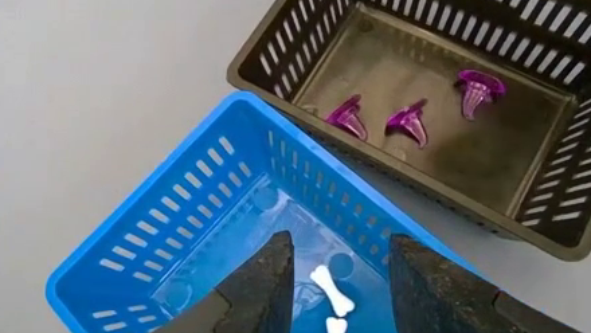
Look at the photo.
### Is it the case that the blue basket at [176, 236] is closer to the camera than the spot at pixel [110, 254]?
No.

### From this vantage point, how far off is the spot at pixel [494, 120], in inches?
About 8.9 inches.

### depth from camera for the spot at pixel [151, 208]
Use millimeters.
About 180 millimeters.

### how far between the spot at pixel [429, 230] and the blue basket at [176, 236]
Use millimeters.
About 123 millimeters.

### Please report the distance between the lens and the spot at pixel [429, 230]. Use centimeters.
About 21.4 centimeters.

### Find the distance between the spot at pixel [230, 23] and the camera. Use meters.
About 0.263 meters.

